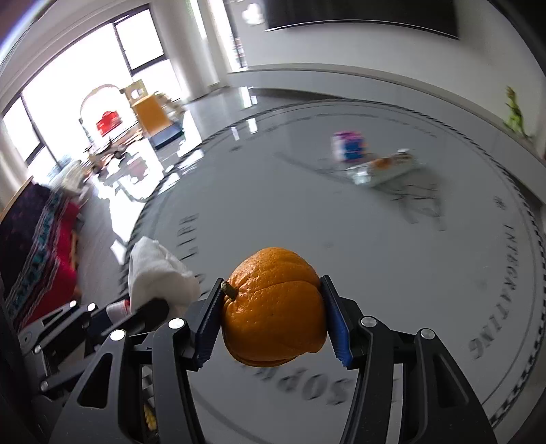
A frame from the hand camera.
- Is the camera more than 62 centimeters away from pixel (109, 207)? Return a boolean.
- True
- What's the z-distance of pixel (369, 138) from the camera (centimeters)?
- The depth is 33.4 centimeters.
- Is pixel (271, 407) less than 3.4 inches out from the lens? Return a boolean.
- False
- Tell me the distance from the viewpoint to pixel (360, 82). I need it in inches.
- Pixel (360, 82) sits about 39.1 inches away.
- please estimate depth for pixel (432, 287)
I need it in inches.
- Around 6.2 inches.
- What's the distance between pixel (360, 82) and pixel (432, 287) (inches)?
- Close to 53.2 inches.
